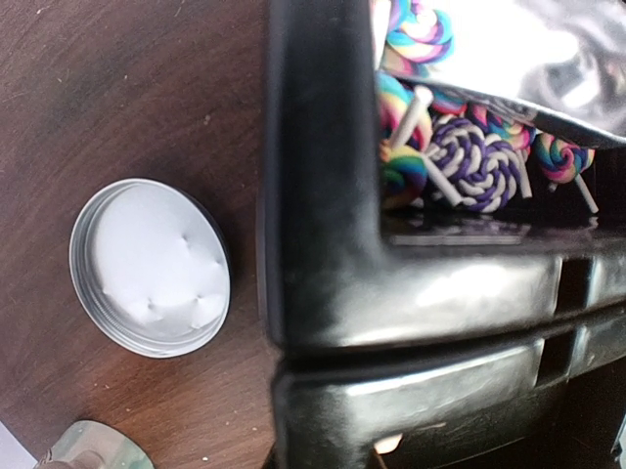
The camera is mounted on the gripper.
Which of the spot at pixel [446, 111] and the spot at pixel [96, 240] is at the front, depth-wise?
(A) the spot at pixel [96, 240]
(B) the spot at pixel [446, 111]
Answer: (B)
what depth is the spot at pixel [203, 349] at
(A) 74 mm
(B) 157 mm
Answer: (B)
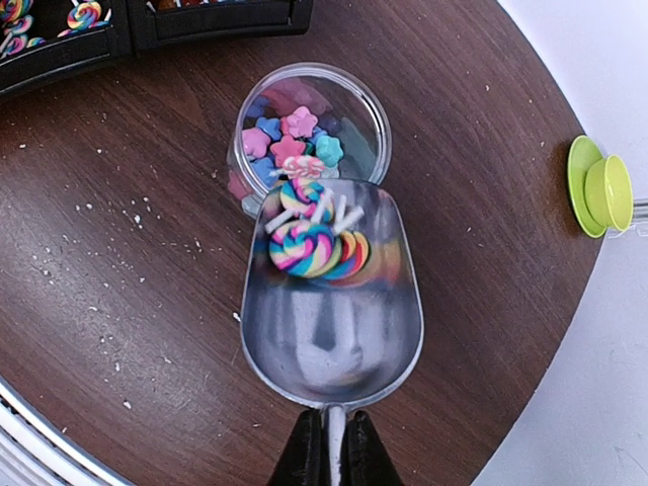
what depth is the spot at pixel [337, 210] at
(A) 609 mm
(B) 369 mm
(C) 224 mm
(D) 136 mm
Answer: (D)
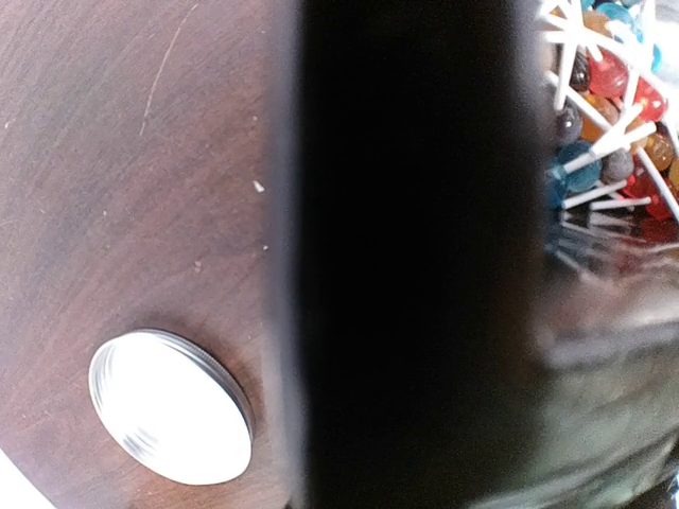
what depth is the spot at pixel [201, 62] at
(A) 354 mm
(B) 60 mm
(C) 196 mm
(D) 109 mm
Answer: (D)
